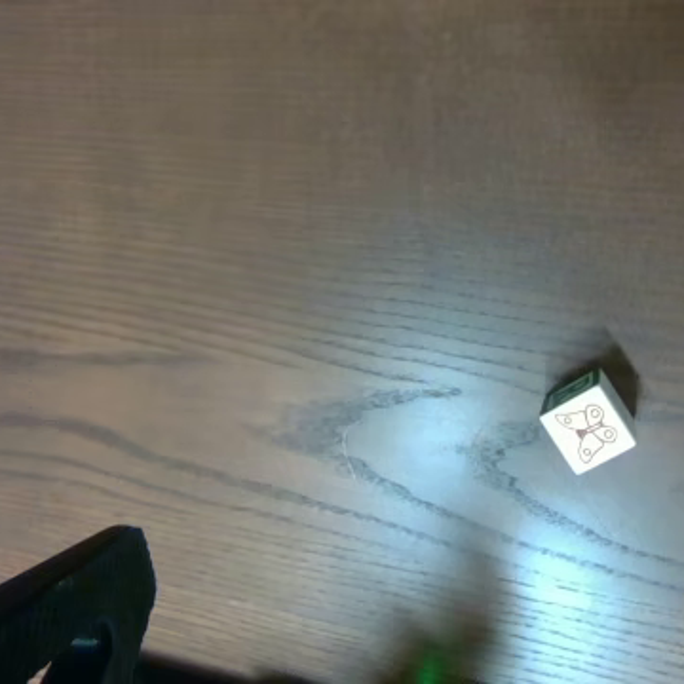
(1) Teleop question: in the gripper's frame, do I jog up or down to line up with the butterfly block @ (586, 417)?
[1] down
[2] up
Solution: 1
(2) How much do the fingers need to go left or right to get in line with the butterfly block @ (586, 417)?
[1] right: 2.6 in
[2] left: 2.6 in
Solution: 1
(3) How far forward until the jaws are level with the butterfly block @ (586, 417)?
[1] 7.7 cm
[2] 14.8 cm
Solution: 2
